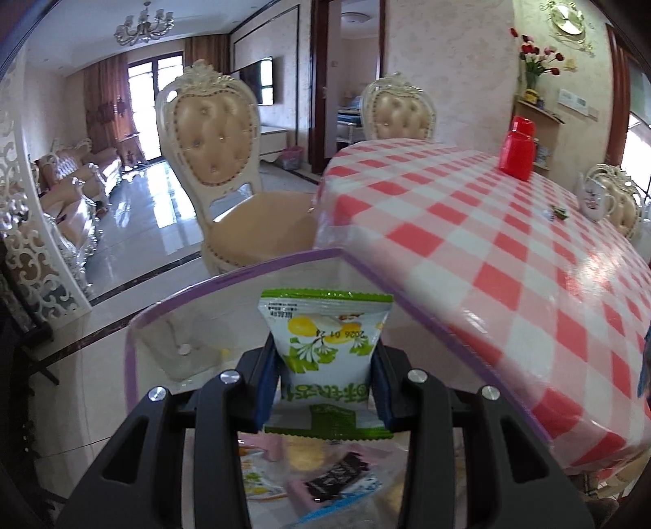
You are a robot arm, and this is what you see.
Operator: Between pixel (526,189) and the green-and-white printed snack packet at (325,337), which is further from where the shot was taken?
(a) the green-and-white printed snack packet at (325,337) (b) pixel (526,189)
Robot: b
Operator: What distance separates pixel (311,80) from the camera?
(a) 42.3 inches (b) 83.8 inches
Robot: b
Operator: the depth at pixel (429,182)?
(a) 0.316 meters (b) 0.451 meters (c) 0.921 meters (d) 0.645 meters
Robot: b
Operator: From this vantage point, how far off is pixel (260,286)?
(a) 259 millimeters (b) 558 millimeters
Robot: a
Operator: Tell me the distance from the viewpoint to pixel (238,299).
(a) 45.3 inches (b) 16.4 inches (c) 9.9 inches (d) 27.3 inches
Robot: c
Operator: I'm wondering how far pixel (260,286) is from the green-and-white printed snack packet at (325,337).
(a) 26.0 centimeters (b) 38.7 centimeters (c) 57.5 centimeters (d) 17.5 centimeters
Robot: d
